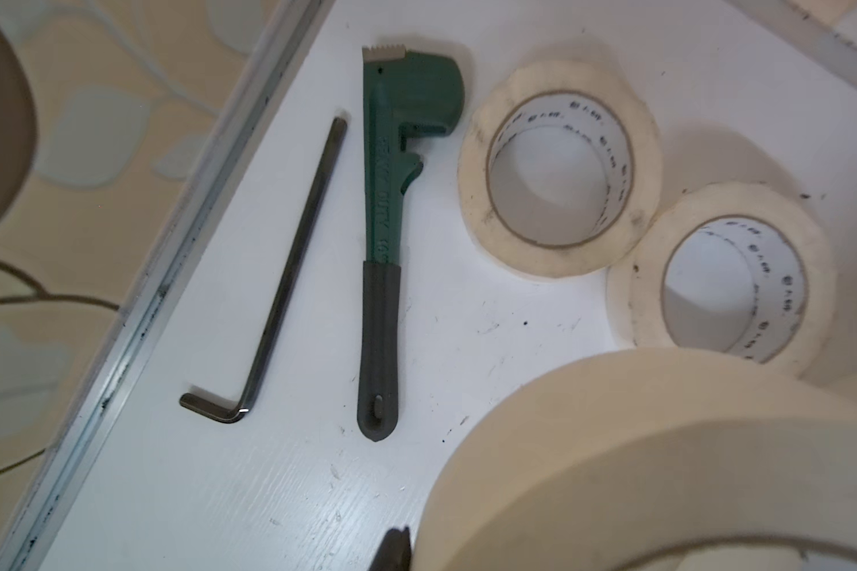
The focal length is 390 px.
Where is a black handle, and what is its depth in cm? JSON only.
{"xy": [379, 410], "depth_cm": 25.0}
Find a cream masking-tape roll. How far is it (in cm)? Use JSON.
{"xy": [571, 97], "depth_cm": 21.2}
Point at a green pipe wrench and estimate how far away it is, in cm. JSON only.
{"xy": [414, 97], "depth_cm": 22.5}
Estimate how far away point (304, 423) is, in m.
0.26
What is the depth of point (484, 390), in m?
0.26
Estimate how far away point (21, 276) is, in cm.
22.8
